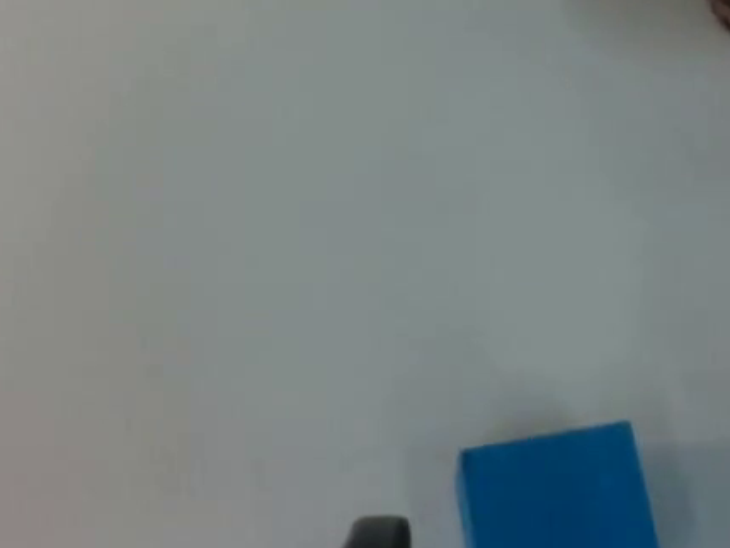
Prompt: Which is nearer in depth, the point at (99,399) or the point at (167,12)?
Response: point at (99,399)

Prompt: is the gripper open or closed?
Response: can't tell from this view

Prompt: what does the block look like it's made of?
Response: it looks like smooth plastic or painted wood, but it's hard to be sure.

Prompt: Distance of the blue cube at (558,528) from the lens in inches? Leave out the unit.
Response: 10.9

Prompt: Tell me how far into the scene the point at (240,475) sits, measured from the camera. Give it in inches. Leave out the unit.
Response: 13.2

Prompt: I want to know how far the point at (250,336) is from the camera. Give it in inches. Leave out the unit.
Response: 13.9

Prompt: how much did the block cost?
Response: i can't tell its price from a photo.

